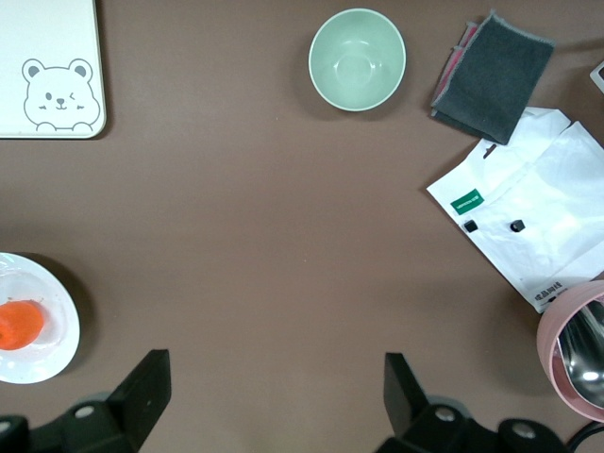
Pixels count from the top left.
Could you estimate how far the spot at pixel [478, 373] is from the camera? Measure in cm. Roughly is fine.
It's roughly 58 centimeters from the lens.

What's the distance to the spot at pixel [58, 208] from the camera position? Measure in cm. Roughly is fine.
Around 57 centimeters.

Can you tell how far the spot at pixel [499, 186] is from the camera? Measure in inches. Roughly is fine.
That's 21 inches.

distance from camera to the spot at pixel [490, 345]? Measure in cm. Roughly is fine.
That's 58 centimeters.

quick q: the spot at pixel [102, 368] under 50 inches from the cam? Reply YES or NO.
YES

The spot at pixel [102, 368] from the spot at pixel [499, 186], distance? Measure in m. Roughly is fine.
Straight line: 0.70 meters.

